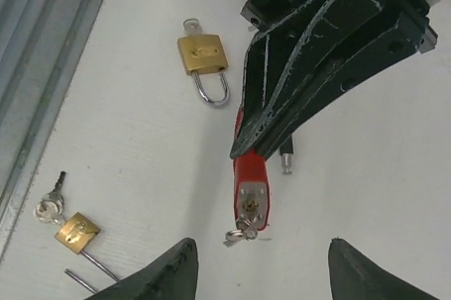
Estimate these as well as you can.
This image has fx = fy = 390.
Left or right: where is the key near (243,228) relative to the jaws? left
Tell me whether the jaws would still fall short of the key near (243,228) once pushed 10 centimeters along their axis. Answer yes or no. No.
